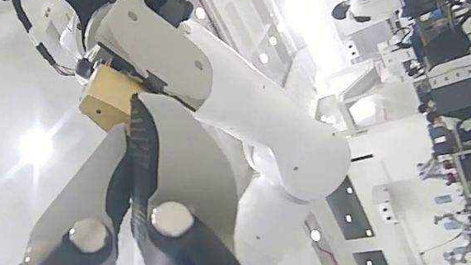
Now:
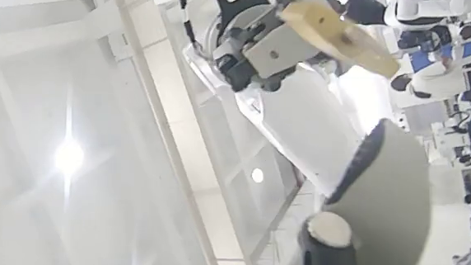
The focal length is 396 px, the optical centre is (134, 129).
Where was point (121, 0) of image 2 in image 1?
out of view
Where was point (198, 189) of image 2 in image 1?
hidden
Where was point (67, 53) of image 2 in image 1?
[12, 43]
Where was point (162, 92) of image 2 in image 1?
hidden
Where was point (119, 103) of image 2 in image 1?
[76, 84]
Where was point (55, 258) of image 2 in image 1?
hidden
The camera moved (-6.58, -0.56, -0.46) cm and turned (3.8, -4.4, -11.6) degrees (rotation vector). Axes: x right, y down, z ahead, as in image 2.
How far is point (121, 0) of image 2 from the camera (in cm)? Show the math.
Same point in image 1: out of view, so can't triangulate
Estimated depth ≈ 491.0 cm
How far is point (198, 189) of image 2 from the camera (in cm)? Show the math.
Same point in image 1: hidden, so can't triangulate
Estimated depth ≈ 509.4 cm
